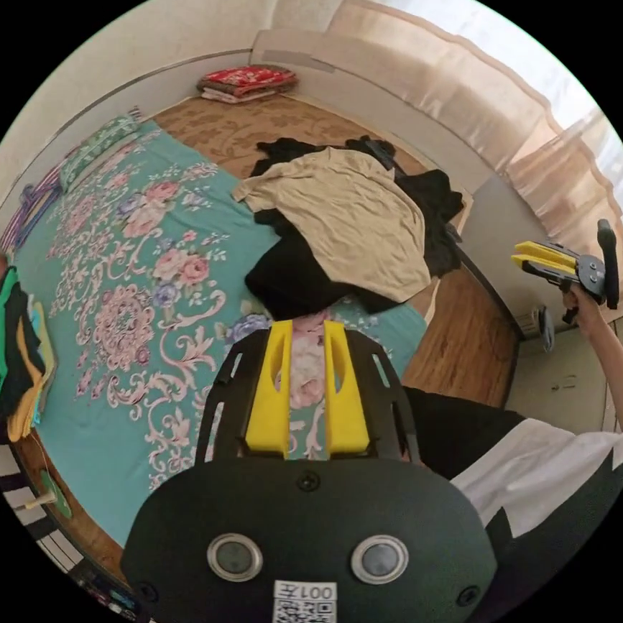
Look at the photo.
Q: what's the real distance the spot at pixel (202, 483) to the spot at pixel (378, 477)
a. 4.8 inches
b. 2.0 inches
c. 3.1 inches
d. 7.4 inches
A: b. 2.0 inches
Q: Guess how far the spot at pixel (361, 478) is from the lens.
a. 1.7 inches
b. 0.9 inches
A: a. 1.7 inches
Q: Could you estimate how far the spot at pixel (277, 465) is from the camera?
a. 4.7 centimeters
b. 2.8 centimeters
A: a. 4.7 centimeters
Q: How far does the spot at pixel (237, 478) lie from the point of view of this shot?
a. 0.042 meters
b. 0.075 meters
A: a. 0.042 meters
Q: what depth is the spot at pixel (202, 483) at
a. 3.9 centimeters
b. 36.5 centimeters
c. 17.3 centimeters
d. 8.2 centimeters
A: a. 3.9 centimeters
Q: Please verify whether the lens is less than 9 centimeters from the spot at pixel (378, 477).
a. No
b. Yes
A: b. Yes
